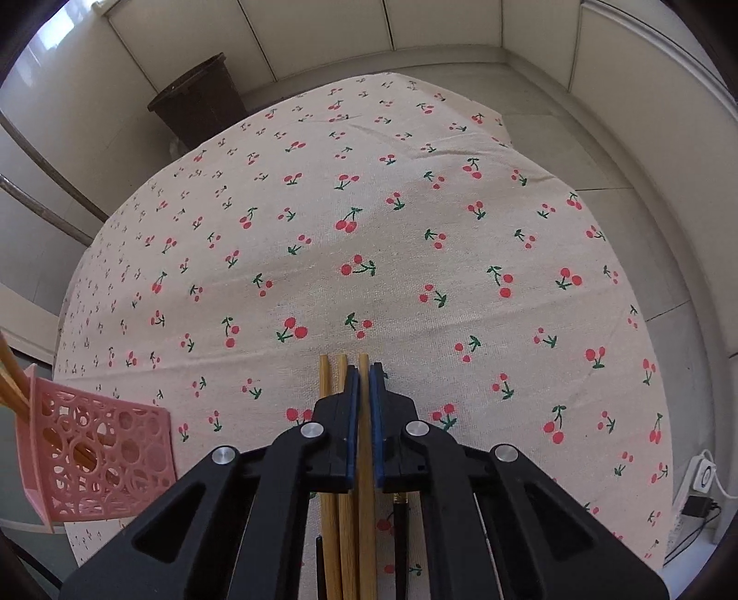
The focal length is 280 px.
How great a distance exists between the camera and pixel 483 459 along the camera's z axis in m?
0.069

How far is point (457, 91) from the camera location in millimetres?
618

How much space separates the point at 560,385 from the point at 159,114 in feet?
3.054

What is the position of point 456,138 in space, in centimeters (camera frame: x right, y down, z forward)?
(6.4, -11.4, 16.4)

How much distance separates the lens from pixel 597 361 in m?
0.104

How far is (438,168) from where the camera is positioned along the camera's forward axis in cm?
15.7

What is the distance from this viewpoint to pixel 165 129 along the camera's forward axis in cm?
64.0

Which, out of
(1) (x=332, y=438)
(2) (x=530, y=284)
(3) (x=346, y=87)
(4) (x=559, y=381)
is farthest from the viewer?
(3) (x=346, y=87)

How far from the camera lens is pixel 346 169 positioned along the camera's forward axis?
0.564 ft

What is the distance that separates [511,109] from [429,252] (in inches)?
29.22

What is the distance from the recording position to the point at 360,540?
0.092m

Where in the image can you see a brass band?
(400, 498)

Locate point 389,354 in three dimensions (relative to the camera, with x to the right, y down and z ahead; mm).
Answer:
(12, 23, 129)

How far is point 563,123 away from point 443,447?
85.7 centimetres

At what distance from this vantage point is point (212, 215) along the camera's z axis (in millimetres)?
187

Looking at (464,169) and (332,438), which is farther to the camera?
(464,169)

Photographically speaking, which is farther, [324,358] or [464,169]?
[464,169]

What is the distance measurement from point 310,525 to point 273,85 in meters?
1.079
